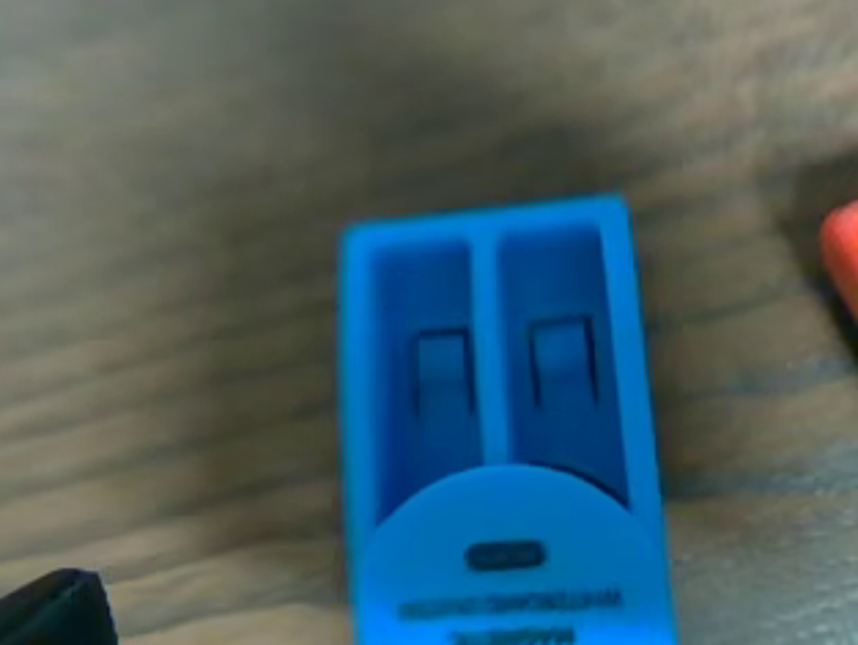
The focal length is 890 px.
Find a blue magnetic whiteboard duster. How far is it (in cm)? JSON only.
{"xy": [516, 638], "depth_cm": 13.8}
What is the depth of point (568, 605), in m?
0.138
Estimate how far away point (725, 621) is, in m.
0.160
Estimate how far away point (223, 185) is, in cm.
18.8
